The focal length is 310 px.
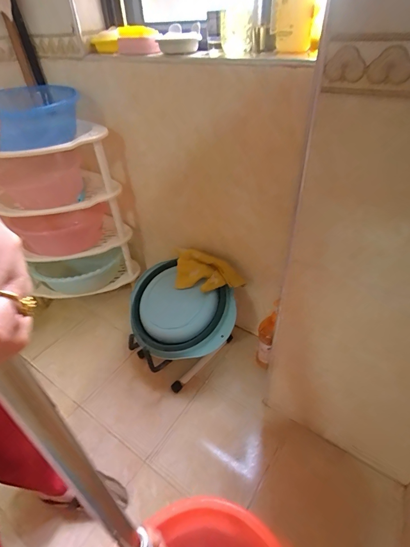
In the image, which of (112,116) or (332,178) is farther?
(112,116)

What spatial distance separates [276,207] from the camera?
872 mm

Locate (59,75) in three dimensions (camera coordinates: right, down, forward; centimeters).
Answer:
(-48.9, -66.6, 104.1)

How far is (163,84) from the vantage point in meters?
0.858

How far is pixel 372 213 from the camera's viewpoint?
494 millimetres

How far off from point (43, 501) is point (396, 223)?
1035mm

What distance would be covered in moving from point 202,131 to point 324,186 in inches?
19.55

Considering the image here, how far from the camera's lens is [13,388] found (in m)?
0.187

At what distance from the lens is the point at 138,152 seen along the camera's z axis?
1049 mm

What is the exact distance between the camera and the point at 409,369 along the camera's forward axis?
605mm

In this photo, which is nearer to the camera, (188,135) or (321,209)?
(321,209)

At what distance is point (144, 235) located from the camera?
4.089 ft

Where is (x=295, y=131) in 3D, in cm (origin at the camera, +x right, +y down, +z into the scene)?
(20.0, -31.6, 68.7)

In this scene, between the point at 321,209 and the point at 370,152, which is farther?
the point at 321,209

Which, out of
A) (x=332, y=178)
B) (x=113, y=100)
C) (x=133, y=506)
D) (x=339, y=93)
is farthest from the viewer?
(x=113, y=100)

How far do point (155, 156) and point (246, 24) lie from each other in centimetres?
44.5

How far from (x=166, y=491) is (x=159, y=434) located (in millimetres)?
152

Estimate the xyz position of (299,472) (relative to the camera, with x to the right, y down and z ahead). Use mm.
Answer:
(262, 552, 858)

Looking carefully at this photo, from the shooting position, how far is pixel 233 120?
2.653 ft

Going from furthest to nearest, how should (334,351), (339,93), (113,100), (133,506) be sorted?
(113,100)
(133,506)
(334,351)
(339,93)

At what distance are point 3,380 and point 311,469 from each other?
92.8cm

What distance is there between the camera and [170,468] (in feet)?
2.902

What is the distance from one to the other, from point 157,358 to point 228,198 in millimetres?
567
